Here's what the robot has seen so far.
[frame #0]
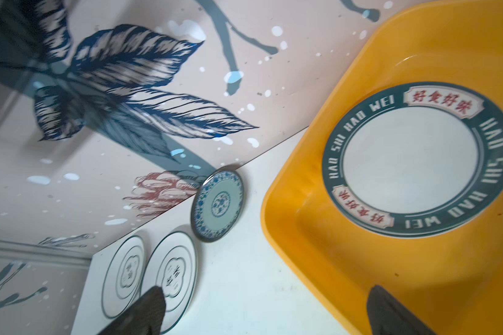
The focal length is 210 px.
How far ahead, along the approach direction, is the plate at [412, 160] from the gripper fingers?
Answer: 15.0 centimeters
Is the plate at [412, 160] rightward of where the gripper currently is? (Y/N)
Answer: Y
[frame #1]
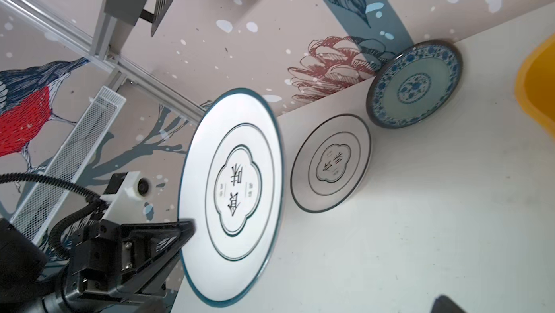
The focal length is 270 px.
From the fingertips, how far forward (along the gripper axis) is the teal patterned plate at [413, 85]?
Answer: 36.5 centimeters
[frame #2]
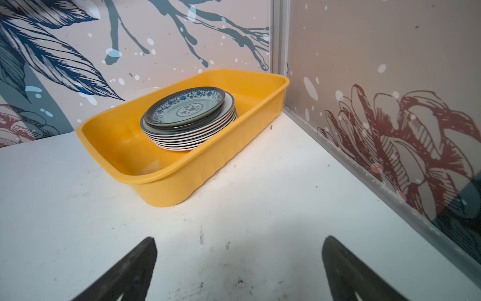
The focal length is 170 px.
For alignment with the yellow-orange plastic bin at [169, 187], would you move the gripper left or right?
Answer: Left
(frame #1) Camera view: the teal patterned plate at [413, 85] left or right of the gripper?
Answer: Right
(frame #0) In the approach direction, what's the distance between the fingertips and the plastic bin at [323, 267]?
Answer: 12.3 centimeters
